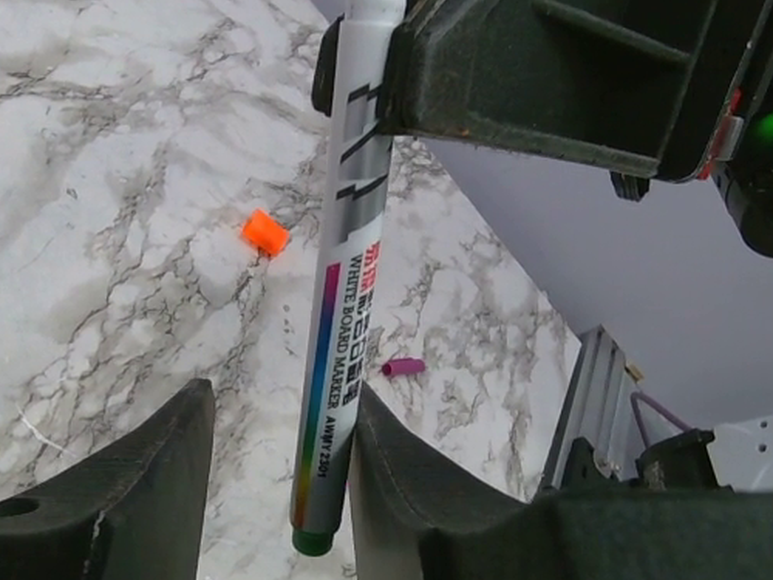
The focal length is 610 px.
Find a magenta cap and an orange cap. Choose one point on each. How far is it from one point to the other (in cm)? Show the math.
Magenta cap: at (399, 367), depth ≈ 49.1 cm
Orange cap: at (262, 231), depth ≈ 45.1 cm
Offset in the image plane ≈ 15.0 cm
Depth offset = 49.1 - 45.1 = 4.0 cm
Straight-line distance = √(offset in the image plane² + depth offset²) = √(15.0² + 4.0²) = 15.5 cm
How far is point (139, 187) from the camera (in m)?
0.414
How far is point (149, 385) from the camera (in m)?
0.350
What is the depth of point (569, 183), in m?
0.711
